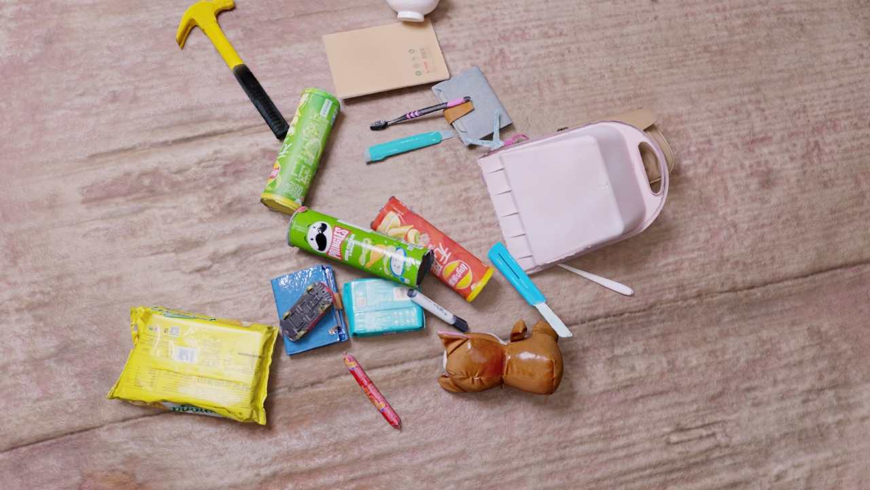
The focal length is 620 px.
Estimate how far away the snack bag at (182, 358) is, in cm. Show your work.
Edge pixels: (106, 396), (266, 422)
Real size ≈ 25.4 cm
Size in the image = sqrt((266 - 106)^2 + (422 - 396)^2) = 162 px
Distance = focal length * real size / size in the image = 620 * 25.4 / 162 = 97.2 cm
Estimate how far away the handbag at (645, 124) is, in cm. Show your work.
Edge pixels: (616, 114), (659, 181)
Real size ≈ 14.1 cm
Size in the image = sqrt((659 - 616)^2 + (181 - 114)^2) = 80 px
Distance = focal length * real size / size in the image = 620 * 14.1 / 80 = 109.3 cm
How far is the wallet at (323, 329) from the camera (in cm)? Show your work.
Edge pixels: (299, 270), (318, 347)
Real size ≈ 13.1 cm
Size in the image = sqrt((318 - 299)^2 + (347 - 270)^2) = 79 px
Distance = focal length * real size / size in the image = 620 * 13.1 / 79 = 102.8 cm
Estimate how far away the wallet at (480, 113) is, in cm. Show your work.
Edge pixels: (452, 76), (488, 139)
Real size ≈ 13.1 cm
Size in the image = sqrt((488 - 452)^2 + (139 - 76)^2) = 73 px
Distance = focal length * real size / size in the image = 620 * 13.1 / 73 = 111.3 cm
